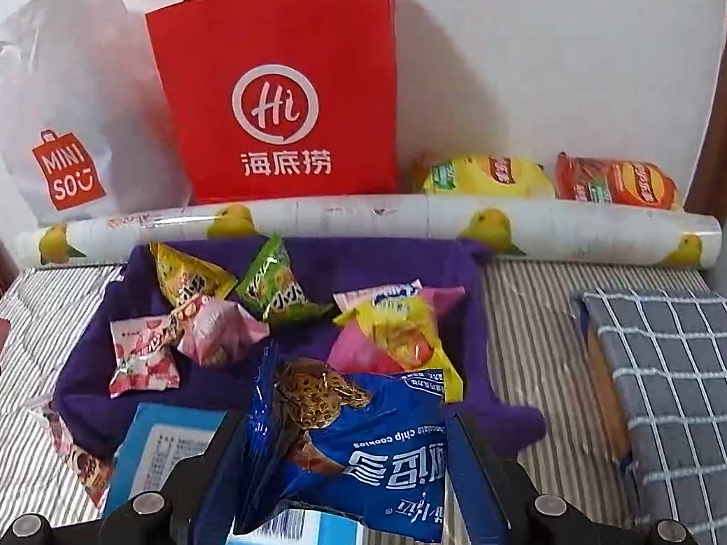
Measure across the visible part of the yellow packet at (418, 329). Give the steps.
Actual span ~ 4.5 cm
Edge pixels: (396, 362), (432, 310)
Apparent span = sqrt((432 - 396)**2 + (362 - 310)**2) = 63 px
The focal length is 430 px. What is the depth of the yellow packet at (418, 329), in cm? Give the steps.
Depth = focal length * actual span / apparent span = 430 * 4.5 / 63 = 30.7 cm
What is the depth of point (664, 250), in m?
0.374
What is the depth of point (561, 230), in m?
0.382
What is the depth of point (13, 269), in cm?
71.0
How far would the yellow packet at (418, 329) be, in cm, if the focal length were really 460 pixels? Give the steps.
Depth = focal length * actual span / apparent span = 460 * 4.5 / 63 = 32.9 cm
